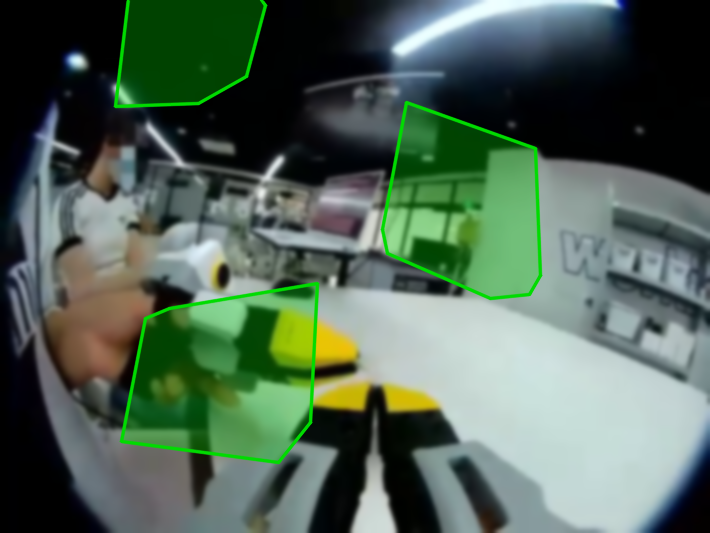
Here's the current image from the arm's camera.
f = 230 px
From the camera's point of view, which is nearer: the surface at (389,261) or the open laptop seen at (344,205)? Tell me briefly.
the open laptop seen at (344,205)
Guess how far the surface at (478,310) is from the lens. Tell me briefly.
Looks like 0.88m.
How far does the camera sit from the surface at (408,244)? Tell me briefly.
That's 4.62m.
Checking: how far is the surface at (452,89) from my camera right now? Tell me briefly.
Approximately 1.79m.
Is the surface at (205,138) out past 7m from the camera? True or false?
False.
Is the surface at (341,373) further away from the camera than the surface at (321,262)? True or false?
False.
